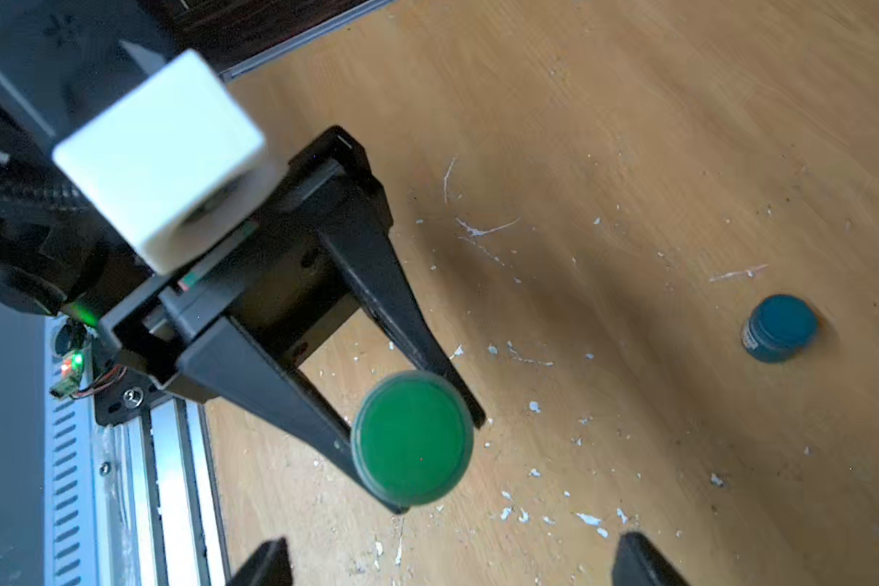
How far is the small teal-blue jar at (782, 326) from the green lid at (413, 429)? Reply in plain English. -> The real-world distance between the small teal-blue jar at (782, 326) and the green lid at (413, 429) is approximately 27.9 cm.
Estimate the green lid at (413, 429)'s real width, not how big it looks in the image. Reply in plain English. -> In reality, the green lid at (413, 429) is 3.1 cm wide.
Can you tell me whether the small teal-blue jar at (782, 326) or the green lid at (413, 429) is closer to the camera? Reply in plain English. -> In the depth comparison of the small teal-blue jar at (782, 326) and the green lid at (413, 429), the closer one is the green lid.
